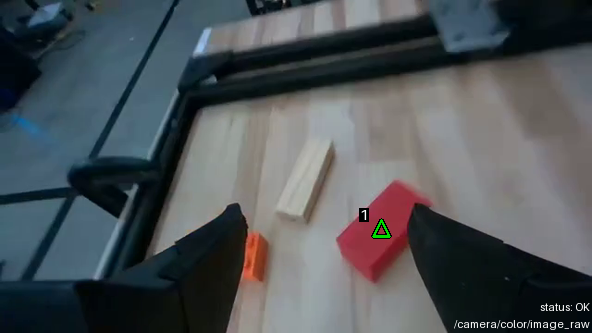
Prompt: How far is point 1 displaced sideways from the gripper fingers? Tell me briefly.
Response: 43 mm right to line up with point 1.

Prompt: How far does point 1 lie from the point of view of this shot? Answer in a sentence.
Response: It's about 191 mm away.

